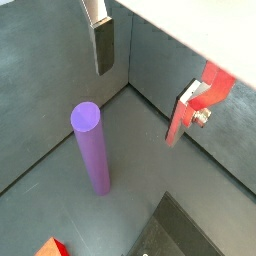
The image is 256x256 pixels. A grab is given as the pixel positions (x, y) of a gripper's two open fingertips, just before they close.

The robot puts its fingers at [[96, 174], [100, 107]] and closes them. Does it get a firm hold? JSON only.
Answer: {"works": true}

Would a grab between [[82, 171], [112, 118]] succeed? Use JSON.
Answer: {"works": true}

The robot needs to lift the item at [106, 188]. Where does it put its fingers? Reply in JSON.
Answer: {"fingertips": [[68, 146], [111, 129]]}

